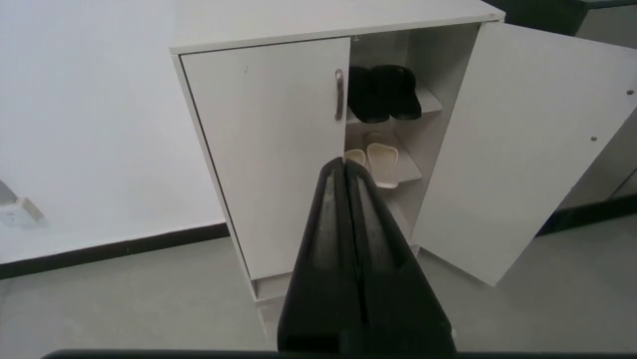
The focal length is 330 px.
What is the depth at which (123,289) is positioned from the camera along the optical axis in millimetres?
1017

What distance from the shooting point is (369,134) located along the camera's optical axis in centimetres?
95.7

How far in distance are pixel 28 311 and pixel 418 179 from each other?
1.207 metres

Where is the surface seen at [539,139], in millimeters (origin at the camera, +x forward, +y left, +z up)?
(575, -395, 80)

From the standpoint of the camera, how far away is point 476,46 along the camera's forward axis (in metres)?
0.546

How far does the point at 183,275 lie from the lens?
1048 millimetres

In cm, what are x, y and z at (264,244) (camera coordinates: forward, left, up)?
(77.7, 12.6, -14.4)

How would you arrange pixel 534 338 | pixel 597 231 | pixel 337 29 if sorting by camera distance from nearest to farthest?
pixel 337 29, pixel 534 338, pixel 597 231

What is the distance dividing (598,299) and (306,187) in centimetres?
103.6

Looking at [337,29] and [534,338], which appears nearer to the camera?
[337,29]

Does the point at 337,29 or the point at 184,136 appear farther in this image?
the point at 184,136

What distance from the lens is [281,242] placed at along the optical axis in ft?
2.589

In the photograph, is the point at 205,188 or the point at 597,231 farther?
the point at 597,231

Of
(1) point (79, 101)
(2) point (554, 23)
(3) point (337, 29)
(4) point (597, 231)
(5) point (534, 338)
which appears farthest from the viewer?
(4) point (597, 231)

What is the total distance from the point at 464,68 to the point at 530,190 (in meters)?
0.274

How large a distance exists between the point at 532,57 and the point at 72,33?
83.5cm

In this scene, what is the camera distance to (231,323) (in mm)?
950

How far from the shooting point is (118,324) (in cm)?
94.5

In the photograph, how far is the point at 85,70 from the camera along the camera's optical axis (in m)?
0.684

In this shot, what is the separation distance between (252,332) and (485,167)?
752 mm

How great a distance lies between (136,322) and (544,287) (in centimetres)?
126.0

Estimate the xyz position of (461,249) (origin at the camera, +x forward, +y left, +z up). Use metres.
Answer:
(0.849, -0.376, -0.171)

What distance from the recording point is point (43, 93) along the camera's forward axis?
0.697 meters
